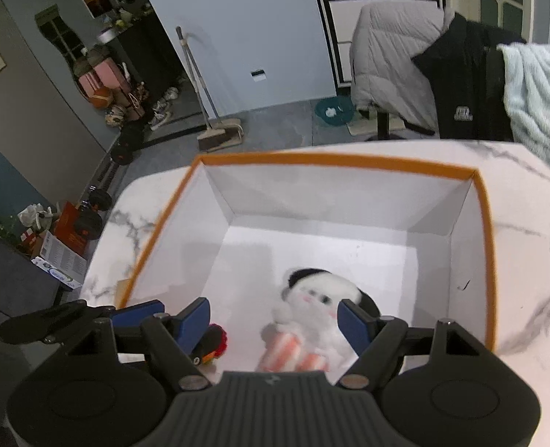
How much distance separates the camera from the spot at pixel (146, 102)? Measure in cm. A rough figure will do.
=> 237 centimetres
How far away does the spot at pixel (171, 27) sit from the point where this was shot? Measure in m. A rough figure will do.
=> 1.25 metres
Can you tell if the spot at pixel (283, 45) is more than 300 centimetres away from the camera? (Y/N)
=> N
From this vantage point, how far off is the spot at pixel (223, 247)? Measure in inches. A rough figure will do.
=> 14 inches
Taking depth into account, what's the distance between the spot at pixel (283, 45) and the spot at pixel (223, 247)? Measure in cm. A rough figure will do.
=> 152 centimetres
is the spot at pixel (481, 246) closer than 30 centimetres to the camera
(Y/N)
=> Y
